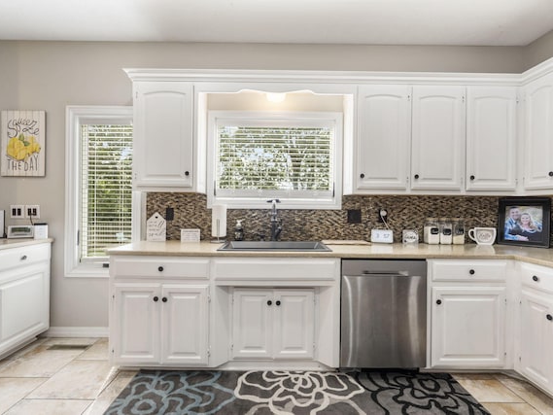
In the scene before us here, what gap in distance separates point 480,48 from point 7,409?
14.5 feet

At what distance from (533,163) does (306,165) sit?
1722mm

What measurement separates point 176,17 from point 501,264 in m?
3.00

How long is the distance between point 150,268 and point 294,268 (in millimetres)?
995

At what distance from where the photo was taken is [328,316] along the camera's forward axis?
2349mm

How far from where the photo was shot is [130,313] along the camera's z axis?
2302 mm

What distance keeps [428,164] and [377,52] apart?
1.15m

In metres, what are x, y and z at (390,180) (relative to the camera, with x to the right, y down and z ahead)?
(0.89, -0.21, 2.65)

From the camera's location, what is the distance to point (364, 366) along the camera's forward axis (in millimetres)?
2313

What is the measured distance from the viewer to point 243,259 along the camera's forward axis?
231 cm

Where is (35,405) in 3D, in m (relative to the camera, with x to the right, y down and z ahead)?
(-1.43, 1.18, 1.98)

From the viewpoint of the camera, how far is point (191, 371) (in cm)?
238

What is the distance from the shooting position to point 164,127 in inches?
102

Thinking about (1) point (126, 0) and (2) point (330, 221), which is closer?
(1) point (126, 0)

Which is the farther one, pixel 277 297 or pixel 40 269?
pixel 40 269

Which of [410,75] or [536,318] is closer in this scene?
[536,318]

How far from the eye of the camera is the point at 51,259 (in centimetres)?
299

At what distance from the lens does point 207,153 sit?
296 centimetres

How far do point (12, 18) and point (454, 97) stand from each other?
3553mm

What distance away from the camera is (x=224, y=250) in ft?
7.87

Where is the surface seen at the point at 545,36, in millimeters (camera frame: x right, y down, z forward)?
(2237, -1422, 2814)
